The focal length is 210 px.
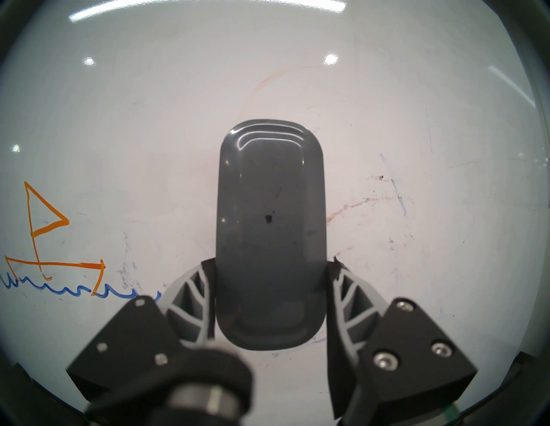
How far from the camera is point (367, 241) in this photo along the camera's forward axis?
0.21m

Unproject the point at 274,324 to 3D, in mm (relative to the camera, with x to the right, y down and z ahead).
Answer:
(1, 62, 107)

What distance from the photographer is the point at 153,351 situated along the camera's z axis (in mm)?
52

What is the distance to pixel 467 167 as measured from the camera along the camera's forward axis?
228mm

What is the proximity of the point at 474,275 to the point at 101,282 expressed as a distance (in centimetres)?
44.3

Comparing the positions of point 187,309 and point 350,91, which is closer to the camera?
point 187,309

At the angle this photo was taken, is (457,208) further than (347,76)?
Yes

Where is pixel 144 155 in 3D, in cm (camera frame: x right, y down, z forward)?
(-10.9, -4.5, 16.9)

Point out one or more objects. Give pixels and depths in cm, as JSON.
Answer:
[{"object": "eraser", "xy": [269, 226], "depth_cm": 10.8}]

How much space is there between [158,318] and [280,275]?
0.06 meters

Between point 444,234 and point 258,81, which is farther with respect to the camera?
point 444,234

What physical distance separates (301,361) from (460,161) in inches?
11.80

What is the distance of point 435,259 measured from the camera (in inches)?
8.77

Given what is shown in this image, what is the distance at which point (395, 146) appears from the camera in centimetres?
20.8

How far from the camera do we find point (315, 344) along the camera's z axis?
0.659 ft

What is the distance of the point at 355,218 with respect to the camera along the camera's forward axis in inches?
7.98

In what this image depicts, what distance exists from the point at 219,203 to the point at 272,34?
0.18 m

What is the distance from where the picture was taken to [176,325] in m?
0.07
